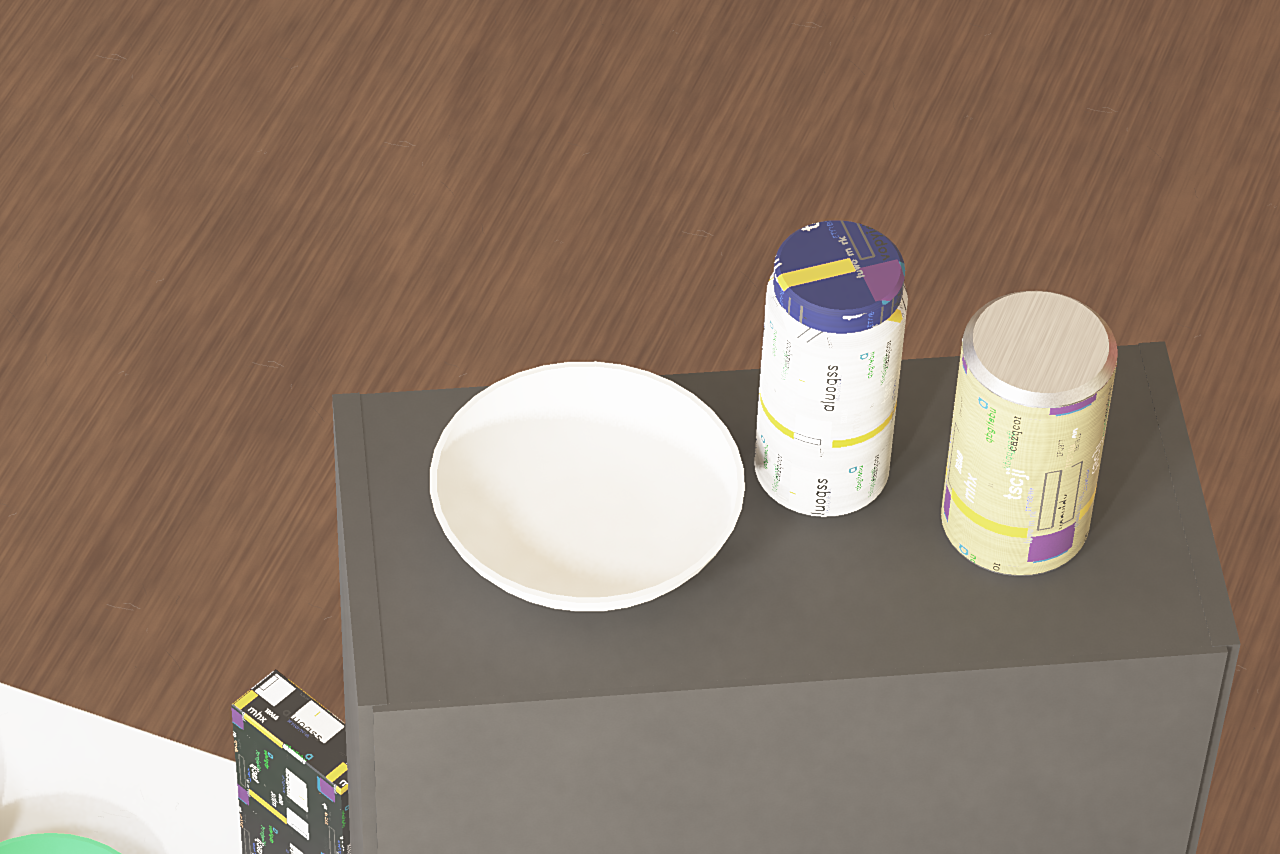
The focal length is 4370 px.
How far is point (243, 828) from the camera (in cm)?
249.6
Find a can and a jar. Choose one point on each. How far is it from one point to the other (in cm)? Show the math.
Can: pixel (1027, 432), depth ≈ 184.9 cm
Jar: pixel (830, 368), depth ≈ 186.3 cm
Difference in the image plane ≈ 8.7 cm
Depth difference = 186.3 − 184.9 = 1.4 cm
Total distance = √(difference in the image plane² + depth difference²) = √(8.7² + 1.4²) = 8.8 cm
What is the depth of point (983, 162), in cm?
386.2
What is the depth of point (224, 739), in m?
3.43
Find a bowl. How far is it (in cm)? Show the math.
Location: (586, 485)
Edges: (430, 486), (744, 486)
Size in the image = 744 − 430 = 314 px
Physical size ≈ 13.7 cm
Depth = focal length × physical size / size in the image = 4370 × 13.7 / 314 = 190.7 cm
